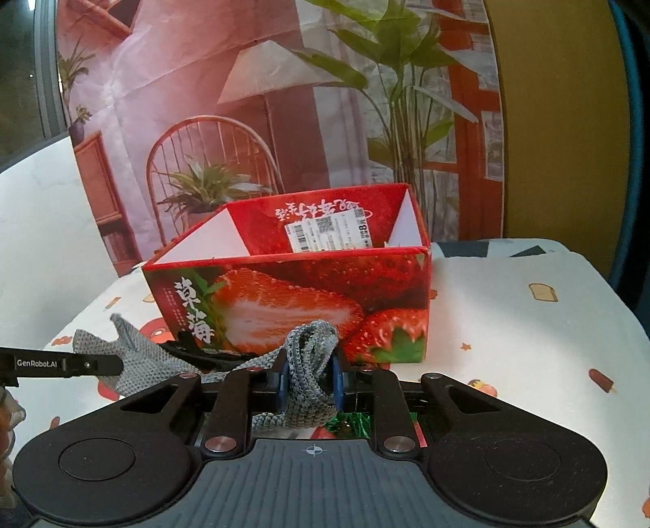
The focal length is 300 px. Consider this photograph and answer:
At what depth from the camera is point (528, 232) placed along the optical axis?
1.823ft

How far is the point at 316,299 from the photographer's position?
280 millimetres

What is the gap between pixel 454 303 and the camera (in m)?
0.367

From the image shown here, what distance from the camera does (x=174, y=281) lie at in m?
0.315

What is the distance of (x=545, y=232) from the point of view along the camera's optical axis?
53.0 cm

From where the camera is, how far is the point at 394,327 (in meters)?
0.277

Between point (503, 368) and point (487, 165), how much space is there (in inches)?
18.49

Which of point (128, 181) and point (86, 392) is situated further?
point (128, 181)

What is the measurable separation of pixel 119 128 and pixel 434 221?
2.969 ft

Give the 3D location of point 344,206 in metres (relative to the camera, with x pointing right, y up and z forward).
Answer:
(0.053, 0.119, 0.457)

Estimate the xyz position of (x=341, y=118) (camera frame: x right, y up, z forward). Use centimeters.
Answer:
(6.6, 34.9, 57.4)

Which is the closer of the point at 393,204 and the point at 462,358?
the point at 462,358

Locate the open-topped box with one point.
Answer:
(292,292)

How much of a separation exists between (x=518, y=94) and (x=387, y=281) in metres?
0.550

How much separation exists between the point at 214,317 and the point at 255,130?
1.610 feet

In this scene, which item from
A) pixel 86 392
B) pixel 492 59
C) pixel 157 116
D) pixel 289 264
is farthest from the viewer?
pixel 157 116

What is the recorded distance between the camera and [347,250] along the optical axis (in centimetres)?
24.9

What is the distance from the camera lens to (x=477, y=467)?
0.044 m
